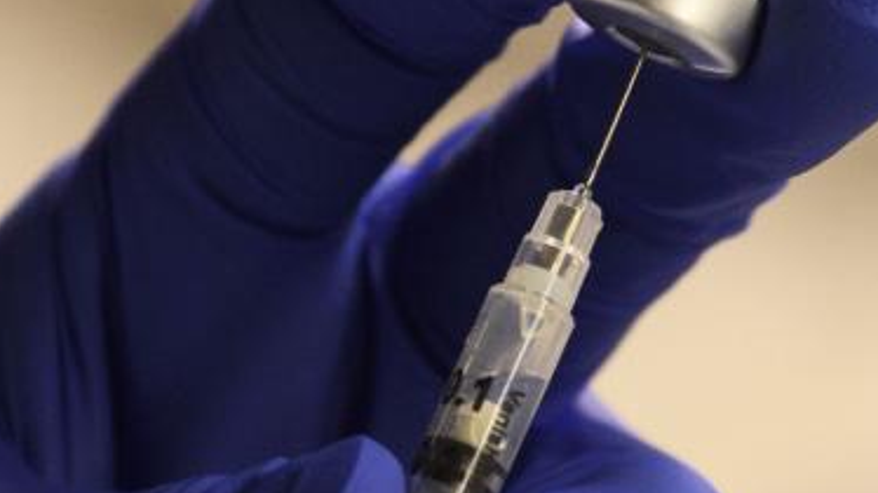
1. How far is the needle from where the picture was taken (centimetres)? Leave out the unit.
24.8
